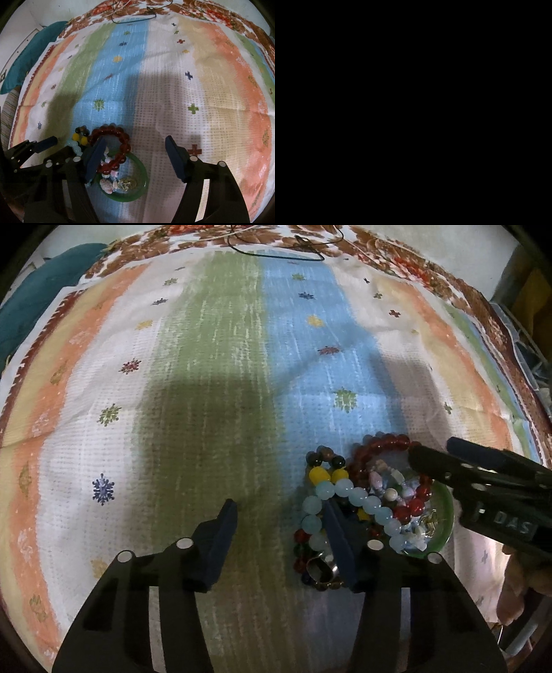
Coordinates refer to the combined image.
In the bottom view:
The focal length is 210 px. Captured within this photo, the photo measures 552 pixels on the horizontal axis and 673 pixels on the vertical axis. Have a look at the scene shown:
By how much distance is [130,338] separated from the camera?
15.9 cm

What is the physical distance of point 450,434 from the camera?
0.546 feet

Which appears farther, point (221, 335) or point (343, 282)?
point (343, 282)

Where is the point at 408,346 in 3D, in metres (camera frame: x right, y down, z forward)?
(0.158, -0.129, 0.201)

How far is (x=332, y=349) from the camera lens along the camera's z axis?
0.180 m

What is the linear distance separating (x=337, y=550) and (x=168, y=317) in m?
0.256

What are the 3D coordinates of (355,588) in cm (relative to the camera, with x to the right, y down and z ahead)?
(2.7, 4.9, 6.1)

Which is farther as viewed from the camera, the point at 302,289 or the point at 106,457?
the point at 302,289

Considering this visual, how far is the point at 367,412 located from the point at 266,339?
0.362 ft

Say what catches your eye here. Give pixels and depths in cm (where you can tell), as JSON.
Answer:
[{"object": "metal ring", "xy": [319, 567]}, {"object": "black cord", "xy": [278, 257]}, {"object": "multicolour bead bracelet", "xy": [320, 466]}, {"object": "striped cloth", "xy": [207, 362], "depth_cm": 15.7}, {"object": "wire rack", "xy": [528, 342]}, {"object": "pale blue bead bracelet", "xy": [358, 496]}]

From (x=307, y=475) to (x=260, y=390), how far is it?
7.1 centimetres

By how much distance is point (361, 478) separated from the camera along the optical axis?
13.7cm

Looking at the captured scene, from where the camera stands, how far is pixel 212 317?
0.179 metres

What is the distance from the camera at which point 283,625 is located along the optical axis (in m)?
0.097

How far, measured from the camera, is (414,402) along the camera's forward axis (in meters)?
0.170

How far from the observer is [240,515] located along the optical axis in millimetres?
121

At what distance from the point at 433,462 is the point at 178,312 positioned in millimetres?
272

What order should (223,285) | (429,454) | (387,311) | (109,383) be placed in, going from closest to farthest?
(429,454), (109,383), (223,285), (387,311)
